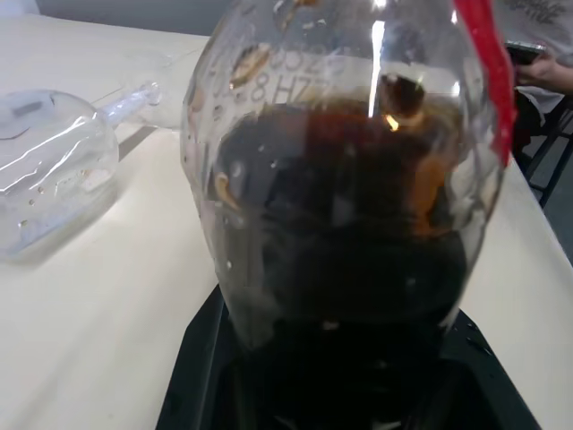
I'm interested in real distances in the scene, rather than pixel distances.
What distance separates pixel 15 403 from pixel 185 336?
11.2 cm

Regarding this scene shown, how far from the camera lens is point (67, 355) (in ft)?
0.470

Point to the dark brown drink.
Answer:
(358, 260)

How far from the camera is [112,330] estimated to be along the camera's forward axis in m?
0.153

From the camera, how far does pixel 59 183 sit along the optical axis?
0.178 meters

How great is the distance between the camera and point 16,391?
132mm

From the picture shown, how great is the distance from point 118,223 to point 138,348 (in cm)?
8.8

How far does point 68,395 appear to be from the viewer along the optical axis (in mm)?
131

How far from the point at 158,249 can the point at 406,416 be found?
158mm

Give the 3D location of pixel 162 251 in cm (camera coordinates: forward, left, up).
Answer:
(19.2, 6.7, -2.0)

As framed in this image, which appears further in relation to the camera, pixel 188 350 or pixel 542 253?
pixel 542 253

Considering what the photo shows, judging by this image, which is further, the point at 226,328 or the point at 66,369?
the point at 66,369

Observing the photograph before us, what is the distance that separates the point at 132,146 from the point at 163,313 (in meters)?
0.161

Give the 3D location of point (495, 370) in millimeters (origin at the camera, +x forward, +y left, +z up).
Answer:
(64, -39, -29)

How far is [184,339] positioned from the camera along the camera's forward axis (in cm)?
6.6

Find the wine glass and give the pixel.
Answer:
[56, 169]

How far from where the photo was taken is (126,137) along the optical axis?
28.1 centimetres

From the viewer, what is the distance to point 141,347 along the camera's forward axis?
0.147 m
